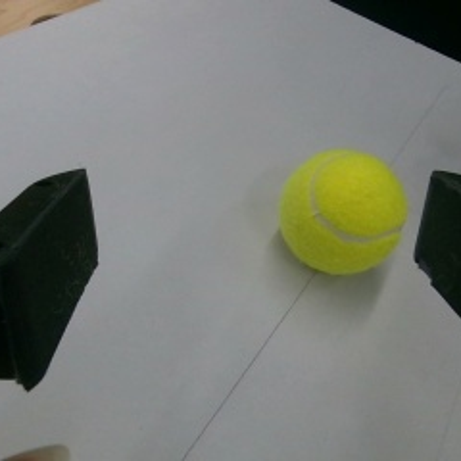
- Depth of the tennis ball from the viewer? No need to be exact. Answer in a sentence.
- As far as I can tell, the tennis ball is 20 centimetres from the camera.
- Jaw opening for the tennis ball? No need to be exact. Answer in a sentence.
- The true width of the tennis ball is 6 centimetres.
